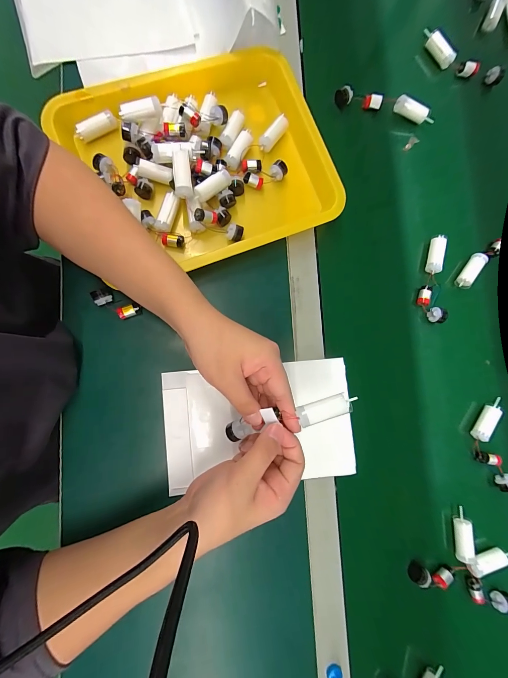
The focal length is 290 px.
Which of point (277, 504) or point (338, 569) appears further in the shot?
point (338, 569)

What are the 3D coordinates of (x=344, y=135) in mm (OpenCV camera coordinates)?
(139, -312, 439)

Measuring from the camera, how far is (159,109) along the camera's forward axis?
364mm

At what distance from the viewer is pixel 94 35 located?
1.308ft

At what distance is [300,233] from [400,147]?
0.243 m

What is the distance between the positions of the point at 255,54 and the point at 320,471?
570mm

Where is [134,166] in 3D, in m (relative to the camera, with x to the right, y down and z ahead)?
(-0.152, -0.219, 0.365)

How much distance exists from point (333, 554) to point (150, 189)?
0.531 meters

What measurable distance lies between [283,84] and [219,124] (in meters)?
0.117

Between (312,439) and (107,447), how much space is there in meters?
0.257

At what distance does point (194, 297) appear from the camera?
28.2 centimetres

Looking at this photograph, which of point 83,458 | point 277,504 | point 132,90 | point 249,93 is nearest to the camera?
point 277,504

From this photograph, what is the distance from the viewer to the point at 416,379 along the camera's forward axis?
1.441ft

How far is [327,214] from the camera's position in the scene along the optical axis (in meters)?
0.377

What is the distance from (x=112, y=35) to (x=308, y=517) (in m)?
0.720

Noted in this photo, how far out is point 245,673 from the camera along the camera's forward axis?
346 mm

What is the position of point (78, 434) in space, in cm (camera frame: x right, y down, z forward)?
(-20.4, 11.1, 33.3)

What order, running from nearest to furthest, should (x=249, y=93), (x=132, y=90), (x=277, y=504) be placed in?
(x=277, y=504) < (x=132, y=90) < (x=249, y=93)

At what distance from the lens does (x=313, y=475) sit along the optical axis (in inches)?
14.61

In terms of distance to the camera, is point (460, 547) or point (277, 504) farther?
point (460, 547)

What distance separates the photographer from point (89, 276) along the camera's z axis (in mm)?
341

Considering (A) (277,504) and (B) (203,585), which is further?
(B) (203,585)

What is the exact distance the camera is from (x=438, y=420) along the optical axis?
1.424 feet
